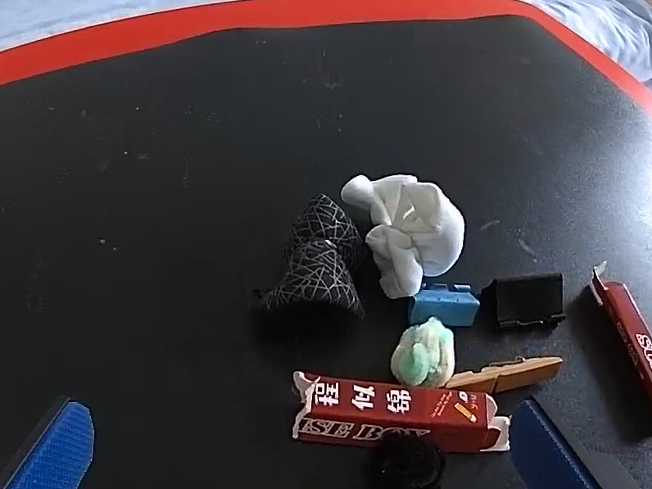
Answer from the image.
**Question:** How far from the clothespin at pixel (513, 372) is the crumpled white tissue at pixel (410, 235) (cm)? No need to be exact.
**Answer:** Straight-line distance, the crumpled white tissue at pixel (410, 235) to the clothespin at pixel (513, 372): 8 centimeters.

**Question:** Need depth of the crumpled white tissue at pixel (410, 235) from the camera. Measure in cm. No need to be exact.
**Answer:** Seen from the camera, the crumpled white tissue at pixel (410, 235) lies at a depth of 22 centimeters.

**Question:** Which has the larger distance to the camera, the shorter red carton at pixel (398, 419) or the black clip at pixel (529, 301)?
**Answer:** For the shorter red carton at pixel (398, 419) versus the black clip at pixel (529, 301), the deeper object is the black clip.

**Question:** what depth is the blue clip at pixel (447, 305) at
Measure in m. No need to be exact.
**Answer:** Measured from the camera, the blue clip at pixel (447, 305) is 0.22 meters away.

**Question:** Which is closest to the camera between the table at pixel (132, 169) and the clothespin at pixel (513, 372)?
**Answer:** In this photo, of the table at pixel (132, 169) and the clothespin at pixel (513, 372), the one closer to the camera is the clothespin.

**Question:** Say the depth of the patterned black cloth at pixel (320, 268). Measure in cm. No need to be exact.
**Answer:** Along the camera's viewing axis, the patterned black cloth at pixel (320, 268) is 20 centimeters out.

